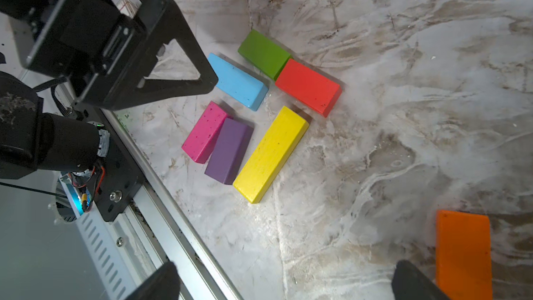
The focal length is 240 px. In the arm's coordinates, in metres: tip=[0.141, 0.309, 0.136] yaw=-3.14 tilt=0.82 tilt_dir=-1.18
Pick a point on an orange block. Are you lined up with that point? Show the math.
Orange block: pixel (463, 258)
Where the gripper would land if lowered vertically: (342, 240)
Offset right in the image ≈ 0.083 m
Offset up in the image ≈ -0.005 m
Image right, in the arm's axes = (cos(yaw), sin(yaw)) = (cos(-3.14), sin(-3.14)) = (-1.000, -0.002)
Image up, in the arm's axes = (-sin(yaw), cos(yaw)) = (0.002, -1.000)
Move = offset right × image right + offset up × image up = 0.083 × (-1.000, -0.002) + (-0.005) × (0.002, -1.000) = (-0.083, 0.005) m
New position = tip + move = (0.141, 0.309) + (-0.083, 0.005) = (0.058, 0.314) m
Distance to move = √((-0.083)² + 0.005²) = 0.083 m
Lined up (within 0.02 m)? 0.083 ≥ 0.02, so no
